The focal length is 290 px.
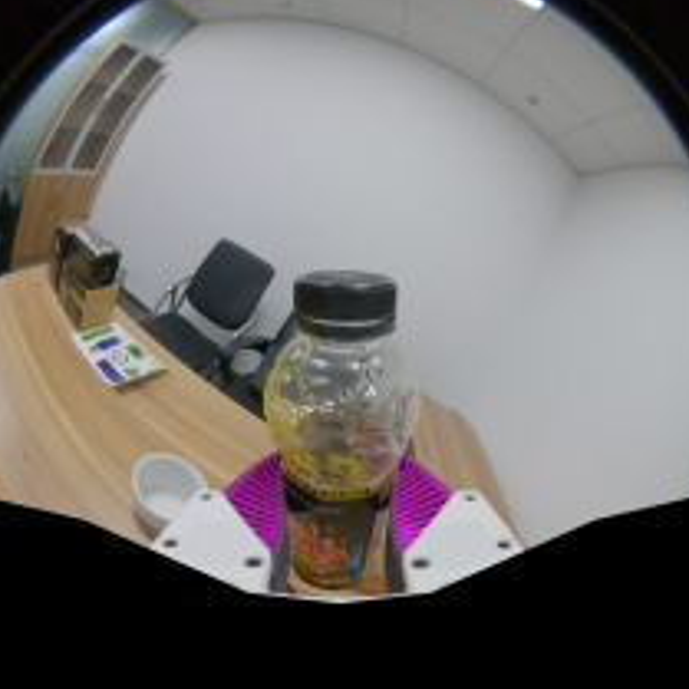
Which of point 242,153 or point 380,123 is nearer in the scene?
point 380,123

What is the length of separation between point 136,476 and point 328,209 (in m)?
1.552

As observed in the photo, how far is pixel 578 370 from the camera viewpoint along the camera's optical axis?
872 millimetres

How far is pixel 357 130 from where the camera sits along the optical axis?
1.331 m

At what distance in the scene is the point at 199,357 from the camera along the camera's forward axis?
1167mm

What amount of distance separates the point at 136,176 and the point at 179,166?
0.463 m

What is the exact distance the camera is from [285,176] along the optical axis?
4.717ft

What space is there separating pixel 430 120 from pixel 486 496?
6.315 ft

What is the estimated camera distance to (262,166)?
4.675 feet

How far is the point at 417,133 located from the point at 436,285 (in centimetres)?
93.5

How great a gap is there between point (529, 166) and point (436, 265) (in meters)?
0.999

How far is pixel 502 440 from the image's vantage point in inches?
44.37

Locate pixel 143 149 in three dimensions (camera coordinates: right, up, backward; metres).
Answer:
(-1.555, 1.504, -1.377)

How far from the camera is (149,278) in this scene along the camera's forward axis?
1.657 metres

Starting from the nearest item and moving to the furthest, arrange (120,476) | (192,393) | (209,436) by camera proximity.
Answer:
(120,476) → (209,436) → (192,393)

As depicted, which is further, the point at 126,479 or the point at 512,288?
the point at 512,288

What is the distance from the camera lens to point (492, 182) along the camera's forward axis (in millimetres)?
1345

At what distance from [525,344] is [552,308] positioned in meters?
0.249

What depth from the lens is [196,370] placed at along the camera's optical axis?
1098mm

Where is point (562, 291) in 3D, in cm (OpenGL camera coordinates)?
(115.0, 27.4, -117.2)

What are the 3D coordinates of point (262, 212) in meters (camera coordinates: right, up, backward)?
(-0.479, 0.767, -1.506)

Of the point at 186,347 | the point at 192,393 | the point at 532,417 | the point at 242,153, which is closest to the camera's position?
the point at 192,393

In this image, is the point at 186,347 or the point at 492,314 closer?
the point at 186,347
